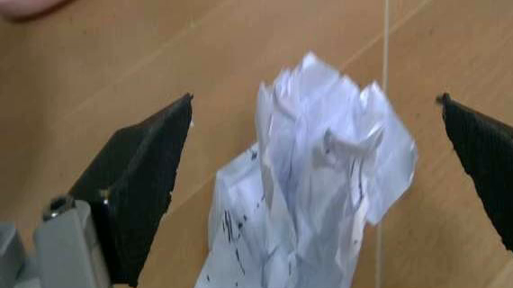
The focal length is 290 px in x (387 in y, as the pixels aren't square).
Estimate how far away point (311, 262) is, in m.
0.15
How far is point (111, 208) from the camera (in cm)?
6.9
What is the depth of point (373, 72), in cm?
23.2
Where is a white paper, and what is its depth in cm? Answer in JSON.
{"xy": [330, 162], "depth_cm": 14.3}
